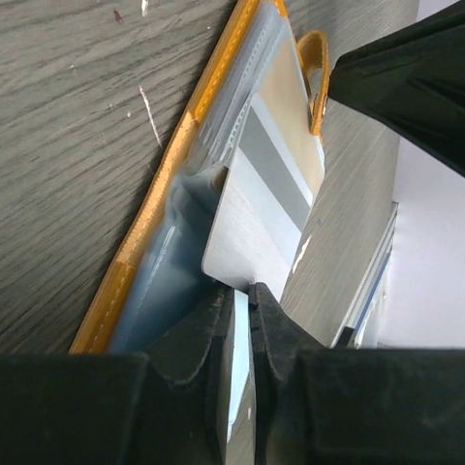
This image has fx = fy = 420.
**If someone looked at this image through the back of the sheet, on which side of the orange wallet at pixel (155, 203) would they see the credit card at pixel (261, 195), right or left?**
Left.

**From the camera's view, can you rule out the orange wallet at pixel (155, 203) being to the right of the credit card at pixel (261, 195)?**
Yes.

